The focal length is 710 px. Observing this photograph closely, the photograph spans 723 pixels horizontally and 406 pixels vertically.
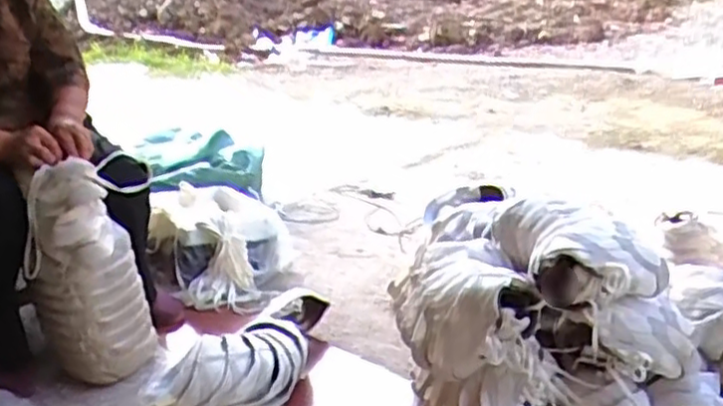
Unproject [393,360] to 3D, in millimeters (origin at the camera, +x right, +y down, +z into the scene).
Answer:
(67, 326, 1466)

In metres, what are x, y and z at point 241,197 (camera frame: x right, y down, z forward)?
(-0.328, -0.015, 1.940)

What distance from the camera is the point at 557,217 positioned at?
1263mm

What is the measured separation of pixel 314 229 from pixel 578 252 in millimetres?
1209

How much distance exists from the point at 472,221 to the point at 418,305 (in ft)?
1.452

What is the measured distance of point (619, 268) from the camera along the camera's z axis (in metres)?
1.139

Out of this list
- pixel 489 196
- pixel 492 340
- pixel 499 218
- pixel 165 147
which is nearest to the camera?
pixel 492 340

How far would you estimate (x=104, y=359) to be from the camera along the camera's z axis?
4.633ft

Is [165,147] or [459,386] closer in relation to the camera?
[459,386]

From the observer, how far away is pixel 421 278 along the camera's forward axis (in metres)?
1.329

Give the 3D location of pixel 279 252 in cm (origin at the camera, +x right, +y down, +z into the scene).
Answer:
(-22.0, 13.2, 190.3)

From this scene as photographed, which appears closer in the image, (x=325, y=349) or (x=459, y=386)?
(x=459, y=386)

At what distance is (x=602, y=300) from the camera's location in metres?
1.156

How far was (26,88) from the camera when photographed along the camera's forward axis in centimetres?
150.8

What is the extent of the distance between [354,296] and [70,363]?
27.32 inches

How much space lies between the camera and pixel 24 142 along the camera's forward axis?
130.6 cm

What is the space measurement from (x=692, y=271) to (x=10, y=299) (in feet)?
4.432

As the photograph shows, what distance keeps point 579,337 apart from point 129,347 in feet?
2.883

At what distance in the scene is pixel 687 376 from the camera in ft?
3.973

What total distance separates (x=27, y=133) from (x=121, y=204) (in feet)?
0.708

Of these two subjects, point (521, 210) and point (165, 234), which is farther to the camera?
point (165, 234)

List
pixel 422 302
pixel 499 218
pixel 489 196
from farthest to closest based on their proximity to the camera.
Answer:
pixel 489 196, pixel 499 218, pixel 422 302

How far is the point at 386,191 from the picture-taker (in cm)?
268.0
